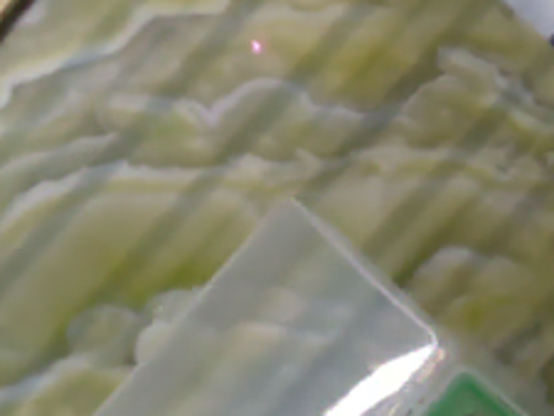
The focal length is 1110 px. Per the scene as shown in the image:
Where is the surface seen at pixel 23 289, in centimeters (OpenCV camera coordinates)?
(-11.7, 3.9, 55.0)

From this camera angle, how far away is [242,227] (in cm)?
53.2

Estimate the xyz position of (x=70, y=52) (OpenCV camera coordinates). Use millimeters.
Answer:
(-94, -72, 542)

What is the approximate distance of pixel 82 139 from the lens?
54.2 centimetres

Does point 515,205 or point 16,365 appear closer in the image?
point 515,205

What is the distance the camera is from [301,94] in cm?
52.5

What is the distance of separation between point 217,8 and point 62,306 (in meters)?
0.16

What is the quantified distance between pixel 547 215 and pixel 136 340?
203 millimetres

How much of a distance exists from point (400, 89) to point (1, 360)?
228mm

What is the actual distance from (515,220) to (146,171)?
174mm

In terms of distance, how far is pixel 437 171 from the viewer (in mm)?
515

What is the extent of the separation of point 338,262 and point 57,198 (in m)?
0.14

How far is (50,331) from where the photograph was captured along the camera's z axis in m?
0.55

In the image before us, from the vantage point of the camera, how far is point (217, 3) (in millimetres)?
529

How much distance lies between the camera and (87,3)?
0.54 meters

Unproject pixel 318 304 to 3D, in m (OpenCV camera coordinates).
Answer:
(0.019, 0.045, 0.526)

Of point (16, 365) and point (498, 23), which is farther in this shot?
point (16, 365)

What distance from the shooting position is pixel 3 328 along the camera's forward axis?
552 mm

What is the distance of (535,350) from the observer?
0.51 meters

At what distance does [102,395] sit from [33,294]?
5.7 centimetres
